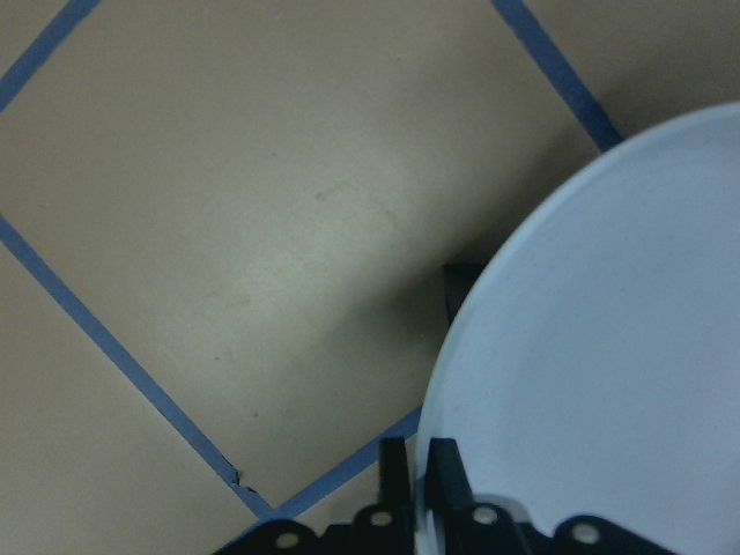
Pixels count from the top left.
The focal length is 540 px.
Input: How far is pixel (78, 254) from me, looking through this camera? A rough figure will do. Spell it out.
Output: twenty-five centimetres
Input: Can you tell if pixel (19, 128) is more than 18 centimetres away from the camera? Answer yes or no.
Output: yes
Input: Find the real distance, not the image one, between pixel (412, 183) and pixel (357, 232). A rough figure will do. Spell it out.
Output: three centimetres
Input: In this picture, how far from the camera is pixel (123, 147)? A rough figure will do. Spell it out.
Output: twenty-three centimetres
